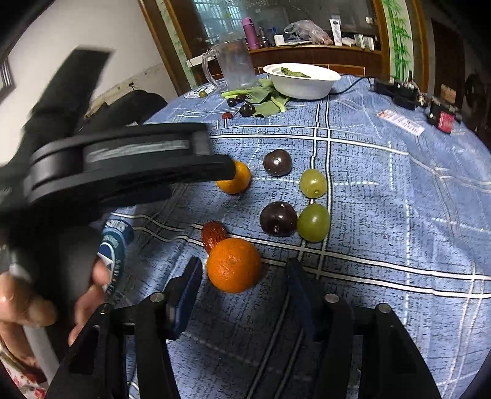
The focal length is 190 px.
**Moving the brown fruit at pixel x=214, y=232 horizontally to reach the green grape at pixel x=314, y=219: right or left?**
right

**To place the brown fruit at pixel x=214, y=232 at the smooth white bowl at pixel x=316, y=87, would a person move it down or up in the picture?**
up

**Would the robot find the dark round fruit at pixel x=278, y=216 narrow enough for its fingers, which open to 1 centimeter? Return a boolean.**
false

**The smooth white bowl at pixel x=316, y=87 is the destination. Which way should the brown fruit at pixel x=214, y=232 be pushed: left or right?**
right

